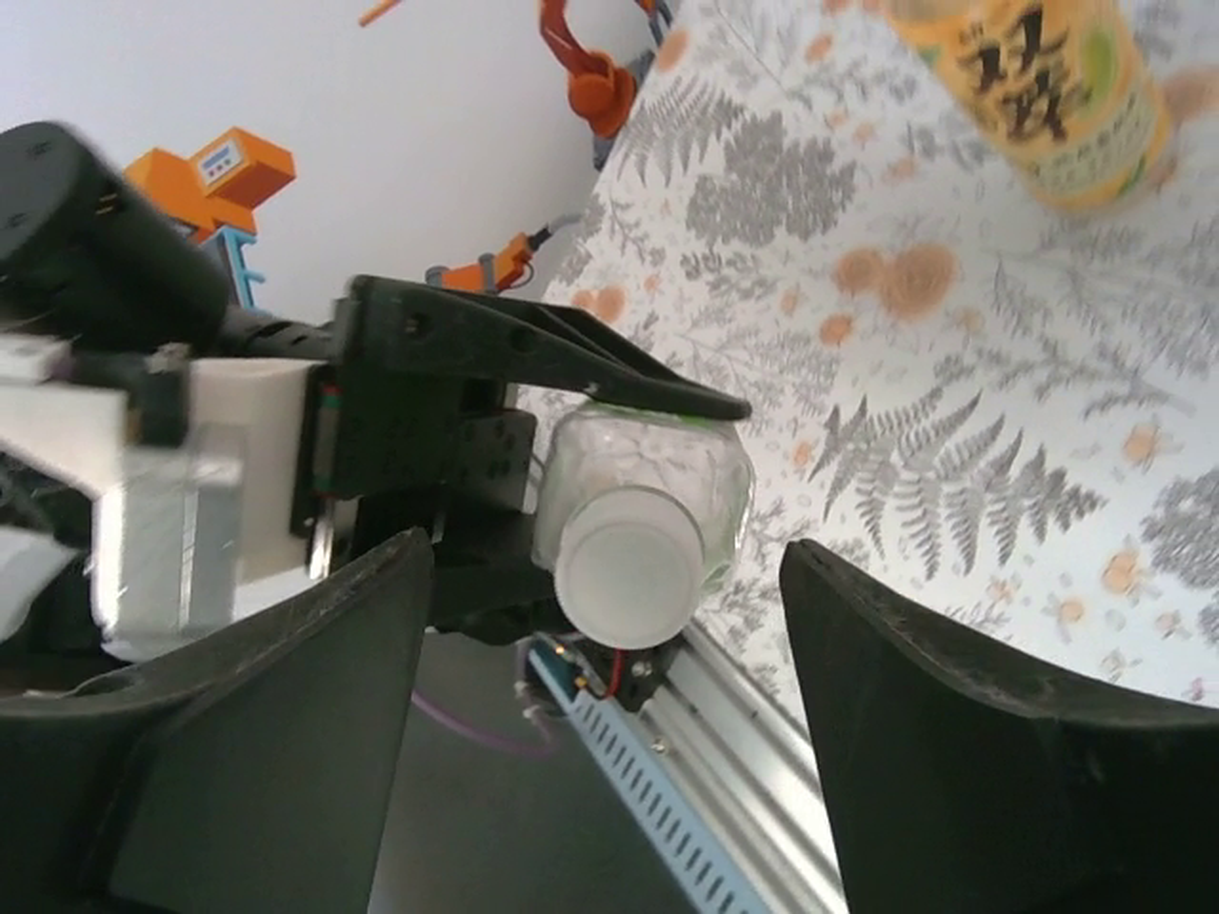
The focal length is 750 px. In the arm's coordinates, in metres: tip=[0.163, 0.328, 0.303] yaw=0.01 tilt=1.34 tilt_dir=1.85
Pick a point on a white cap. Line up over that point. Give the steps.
White cap: pixel (629, 570)
Where the gripper would land: (636, 556)
Error right in the image ≈ -0.003 m
Error up in the image ≈ -0.003 m
Image right, in the arm's axes = (cos(yaw), sin(yaw)) = (cos(0.01), sin(0.01)) = (1.000, 0.010)
Image up, in the arm's axes = (-sin(yaw), cos(yaw)) = (-0.010, 1.000)
Move = error right × image right + error up × image up = -0.003 × (1.000, 0.010) + (-0.003) × (-0.010, 1.000) = (-0.003, -0.003) m
Target = tip + move = (0.163, 0.328) + (-0.003, -0.003) = (0.160, 0.325) m
Distance to move = √((-0.003)² + (-0.003)²) = 0.004 m
Lined up before moving (within 0.02 m)? 0.004 < 0.02, so yes
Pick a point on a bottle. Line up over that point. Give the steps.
Bottle: pixel (644, 494)
Where the gripper would land: (636, 556)
Error right in the image ≈ -0.001 m
Error up in the image ≈ 0.014 m
Image right, in the arm's axes = (cos(yaw), sin(yaw)) = (cos(0.01), sin(0.01)) = (1.000, 0.010)
Image up, in the arm's axes = (-sin(yaw), cos(yaw)) = (-0.010, 1.000)
Move = error right × image right + error up × image up = -0.001 × (1.000, 0.010) + 0.014 × (-0.010, 1.000) = (-0.001, 0.014) m
Target = tip + move = (0.163, 0.328) + (-0.001, 0.014) = (0.162, 0.342) m
Distance to move = √((-0.001)² + 0.014²) = 0.014 m
Lined up before moving (within 0.02 m)? 0.014 < 0.02, so yes
